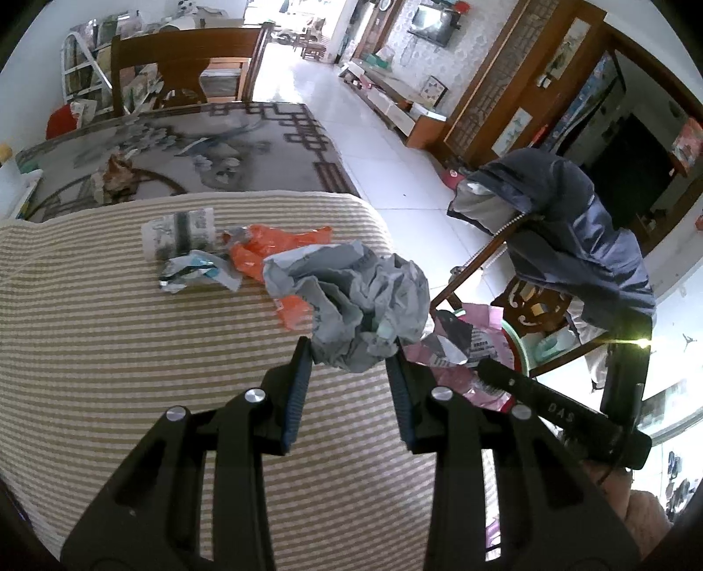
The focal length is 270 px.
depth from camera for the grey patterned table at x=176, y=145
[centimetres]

Around 36.9 centimetres.

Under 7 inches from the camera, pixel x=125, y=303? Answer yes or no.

No

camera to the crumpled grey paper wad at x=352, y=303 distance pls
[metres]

About 0.095 metres from the camera.

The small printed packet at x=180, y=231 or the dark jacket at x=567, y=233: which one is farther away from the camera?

It would be the dark jacket.

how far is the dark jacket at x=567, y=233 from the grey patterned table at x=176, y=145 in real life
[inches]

Around 30.5 inches, point to point.

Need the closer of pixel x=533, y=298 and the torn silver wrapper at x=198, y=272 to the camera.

That would be the torn silver wrapper at x=198, y=272.

